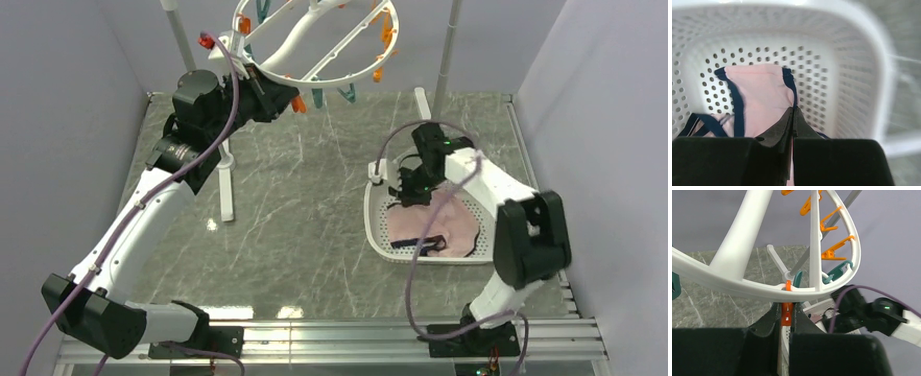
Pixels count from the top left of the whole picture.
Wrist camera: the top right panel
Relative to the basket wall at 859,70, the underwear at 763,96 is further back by forty-two millimetres.
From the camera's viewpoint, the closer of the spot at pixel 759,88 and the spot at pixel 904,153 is the spot at pixel 759,88.
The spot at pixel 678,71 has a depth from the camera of one hundred seventy-six millimetres.
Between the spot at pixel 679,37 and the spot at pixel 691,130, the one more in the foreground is the spot at pixel 679,37.
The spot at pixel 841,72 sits two hundred four millimetres from the camera.
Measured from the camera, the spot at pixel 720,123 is two hundred ten millimetres away.
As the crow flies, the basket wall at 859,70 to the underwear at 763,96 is one hundred twenty-two millimetres.
